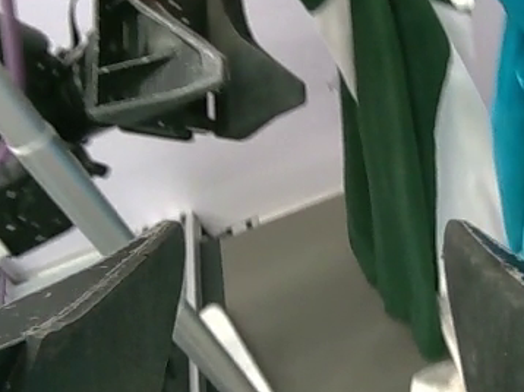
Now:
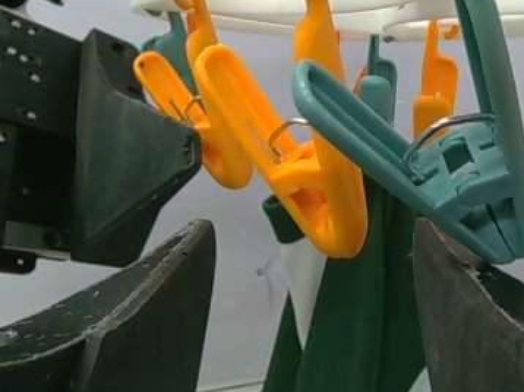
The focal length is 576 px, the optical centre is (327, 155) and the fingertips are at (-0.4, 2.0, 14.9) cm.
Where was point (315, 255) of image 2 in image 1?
[338, 5]
